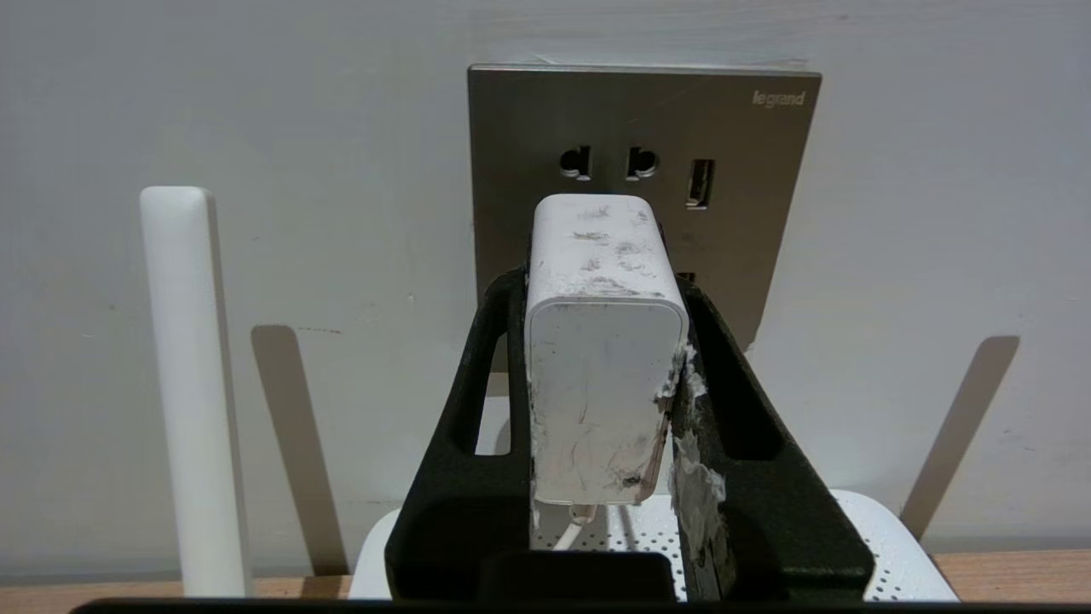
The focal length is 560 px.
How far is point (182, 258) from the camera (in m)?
0.11
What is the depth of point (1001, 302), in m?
0.17
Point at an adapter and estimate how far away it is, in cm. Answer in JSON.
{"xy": [606, 340], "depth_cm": 8.6}
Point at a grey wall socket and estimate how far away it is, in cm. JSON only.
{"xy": [639, 136], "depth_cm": 12.9}
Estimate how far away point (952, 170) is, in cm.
14.7
